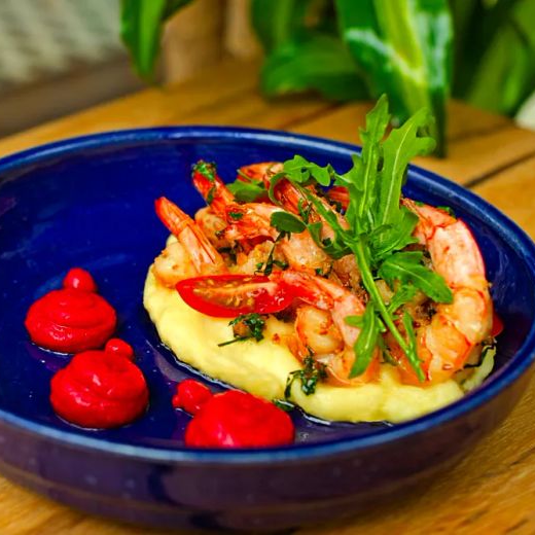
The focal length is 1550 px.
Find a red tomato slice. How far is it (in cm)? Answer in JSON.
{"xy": [234, 294], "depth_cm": 51.4}
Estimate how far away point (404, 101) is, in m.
0.674
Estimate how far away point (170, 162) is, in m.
0.612
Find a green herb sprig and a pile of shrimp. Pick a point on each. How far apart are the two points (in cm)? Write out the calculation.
Green herb sprig: pixel (377, 228), depth ≈ 49.7 cm
Pile of shrimp: pixel (331, 279), depth ≈ 51.2 cm
Gap in the image plane ≈ 2.1 cm
Depth gap = 51.2 - 49.7 = 1.5 cm
Distance = √(gap in the image plane² + depth gap²) = √(2.1² + 1.5²) = 2.6 cm
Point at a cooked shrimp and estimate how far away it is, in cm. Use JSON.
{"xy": [465, 290], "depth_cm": 48.5}
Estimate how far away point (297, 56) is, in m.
0.742
